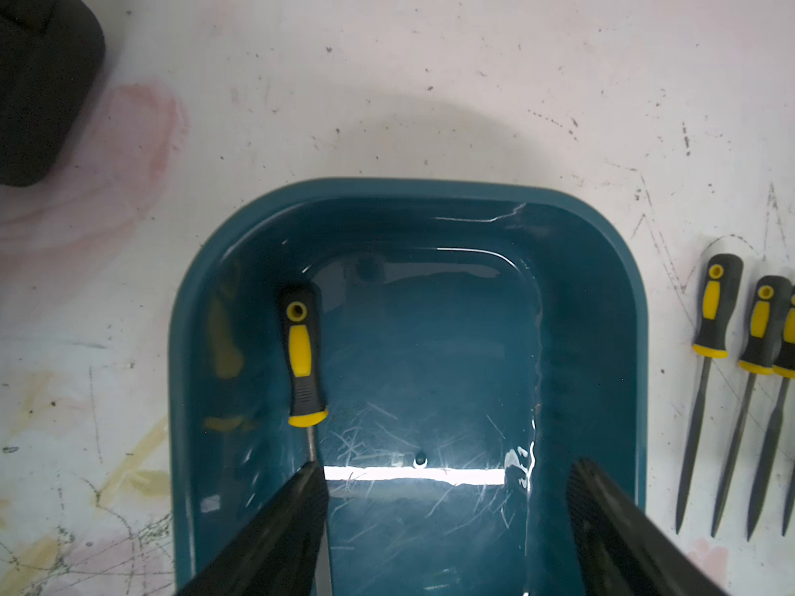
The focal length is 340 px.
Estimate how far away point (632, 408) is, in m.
0.14
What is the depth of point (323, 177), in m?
0.17
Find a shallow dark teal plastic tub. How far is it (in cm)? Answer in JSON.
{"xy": [479, 284], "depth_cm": 18.2}
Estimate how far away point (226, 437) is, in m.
0.12
